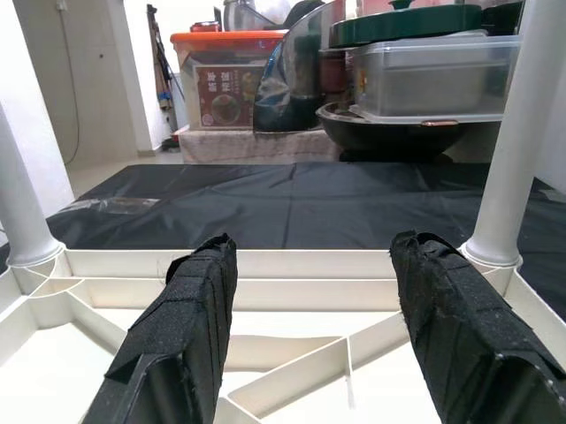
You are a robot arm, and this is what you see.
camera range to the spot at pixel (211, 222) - 523 millimeters.
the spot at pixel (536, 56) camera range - 285 millimeters.
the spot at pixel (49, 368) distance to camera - 288 millimeters.
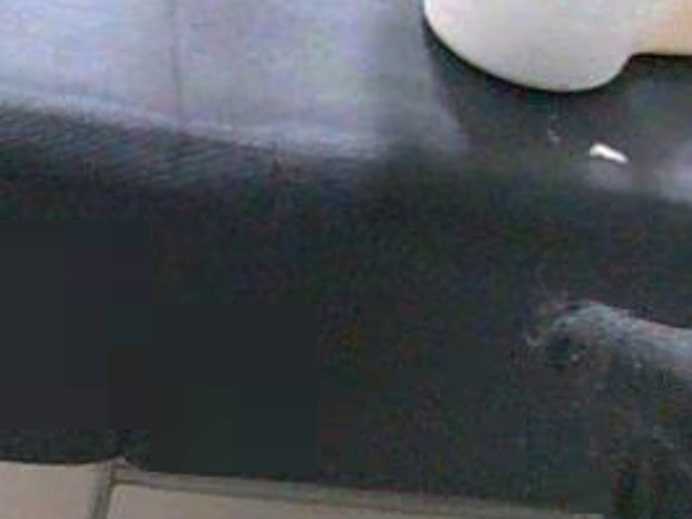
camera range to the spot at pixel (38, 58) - 231 millimeters.
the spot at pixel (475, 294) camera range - 248 millimeters.
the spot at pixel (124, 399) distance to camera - 251 millimeters.
